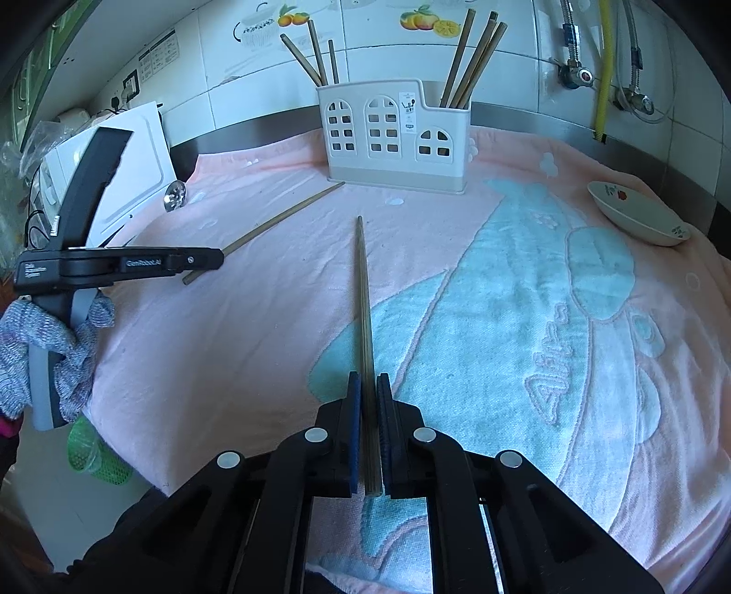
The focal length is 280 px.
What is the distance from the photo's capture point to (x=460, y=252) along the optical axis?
212 mm

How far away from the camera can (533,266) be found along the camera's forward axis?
19.1 centimetres

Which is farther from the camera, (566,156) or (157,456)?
(566,156)

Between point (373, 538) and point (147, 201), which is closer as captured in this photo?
point (373, 538)

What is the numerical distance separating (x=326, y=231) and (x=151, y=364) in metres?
0.188

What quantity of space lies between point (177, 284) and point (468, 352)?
0.246 meters

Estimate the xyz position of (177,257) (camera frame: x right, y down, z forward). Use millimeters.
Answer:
(-132, -38, 163)

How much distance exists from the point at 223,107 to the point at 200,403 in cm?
62.5

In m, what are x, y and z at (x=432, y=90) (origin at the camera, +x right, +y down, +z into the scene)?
(0.086, -0.280, 0.269)

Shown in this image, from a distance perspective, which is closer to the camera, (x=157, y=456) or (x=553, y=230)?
(x=157, y=456)

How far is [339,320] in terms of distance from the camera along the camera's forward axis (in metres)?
0.168

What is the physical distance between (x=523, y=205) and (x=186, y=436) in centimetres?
38.3

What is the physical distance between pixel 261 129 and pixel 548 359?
588 mm

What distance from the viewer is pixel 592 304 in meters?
0.155

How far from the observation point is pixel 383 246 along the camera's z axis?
22.6 centimetres

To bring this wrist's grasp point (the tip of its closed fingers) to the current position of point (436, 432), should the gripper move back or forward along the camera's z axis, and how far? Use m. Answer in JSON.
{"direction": "back", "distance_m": 0.051}

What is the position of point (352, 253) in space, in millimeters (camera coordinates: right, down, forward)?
(-10, -46, 221)

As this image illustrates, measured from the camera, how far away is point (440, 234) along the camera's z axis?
0.235 metres

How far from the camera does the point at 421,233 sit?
238 mm

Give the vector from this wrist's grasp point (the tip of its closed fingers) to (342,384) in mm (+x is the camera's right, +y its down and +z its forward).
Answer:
(-12, 0, 6)

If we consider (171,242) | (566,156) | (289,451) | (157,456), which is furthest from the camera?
(566,156)

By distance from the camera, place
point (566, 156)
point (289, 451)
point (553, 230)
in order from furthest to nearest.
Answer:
point (566, 156) → point (553, 230) → point (289, 451)

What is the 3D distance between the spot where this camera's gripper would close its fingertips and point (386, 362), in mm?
20

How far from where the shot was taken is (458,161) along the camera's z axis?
28.0 cm

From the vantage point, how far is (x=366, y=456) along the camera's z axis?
0.337ft

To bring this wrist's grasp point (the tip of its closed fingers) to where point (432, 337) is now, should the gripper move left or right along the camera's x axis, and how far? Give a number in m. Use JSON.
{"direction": "right", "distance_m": 0.037}

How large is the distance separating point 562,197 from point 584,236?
5.06 inches
